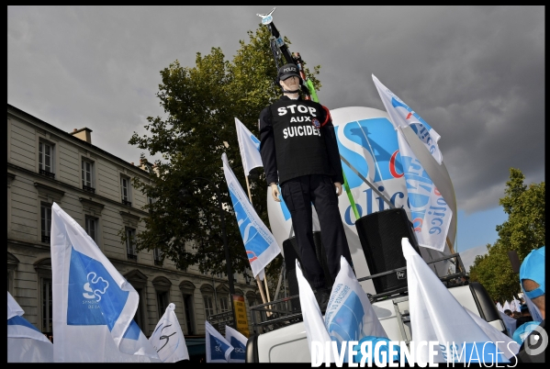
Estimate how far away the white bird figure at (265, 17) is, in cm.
628.5
